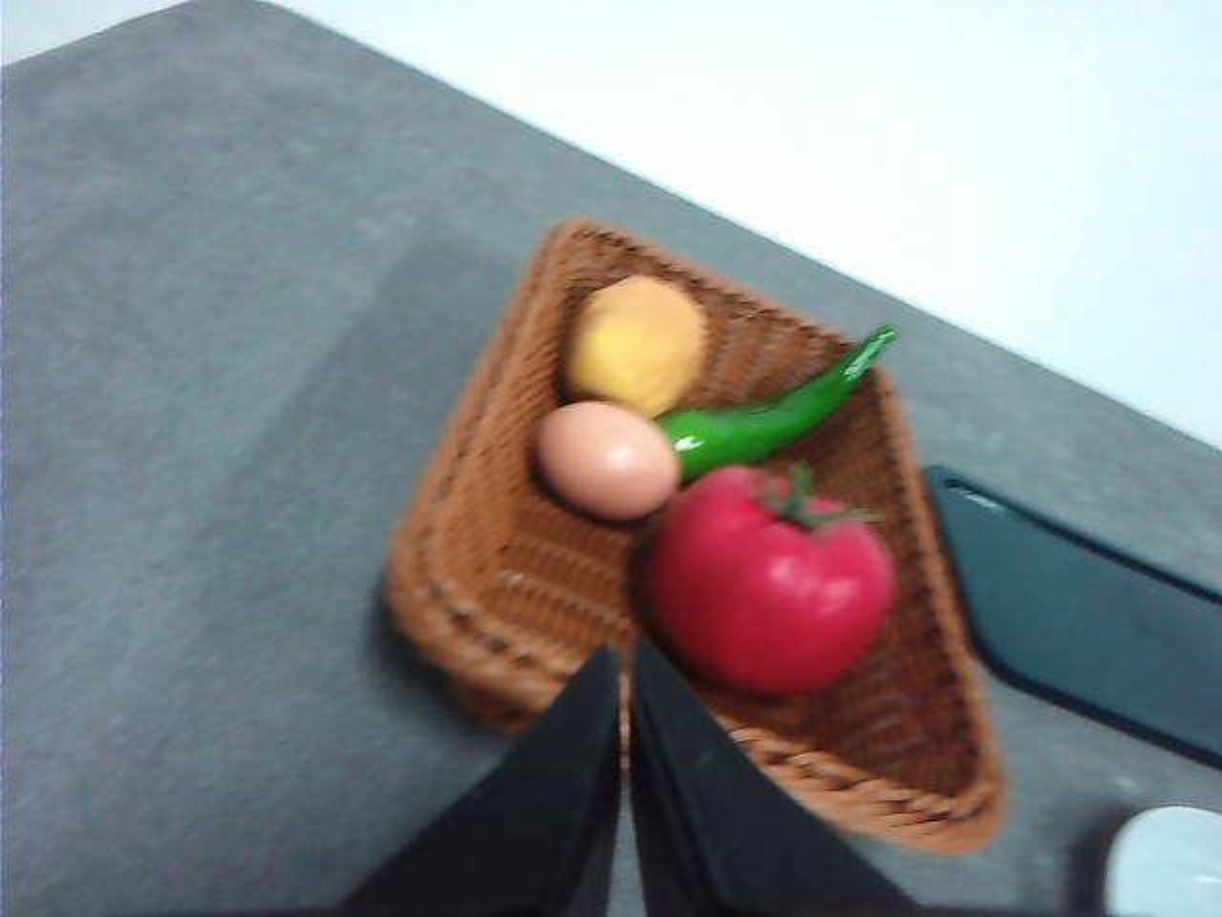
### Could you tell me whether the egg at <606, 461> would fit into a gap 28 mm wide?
nope

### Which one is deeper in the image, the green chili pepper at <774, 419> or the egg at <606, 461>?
That would be the green chili pepper.

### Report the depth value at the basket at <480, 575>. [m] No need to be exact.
That's 0.30 m.

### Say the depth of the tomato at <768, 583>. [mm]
Maybe 271 mm.

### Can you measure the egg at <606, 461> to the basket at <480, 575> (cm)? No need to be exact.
Close to 7 cm.

